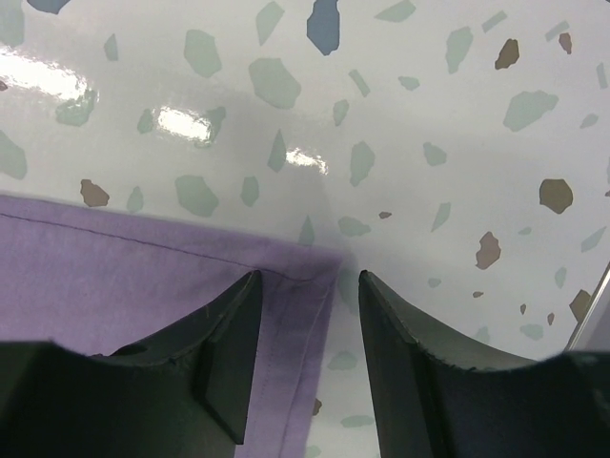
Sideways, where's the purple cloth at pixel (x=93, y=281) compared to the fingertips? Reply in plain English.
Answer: The lateral shift required before the jaws line up with the purple cloth at pixel (x=93, y=281) is 0.08 m left.
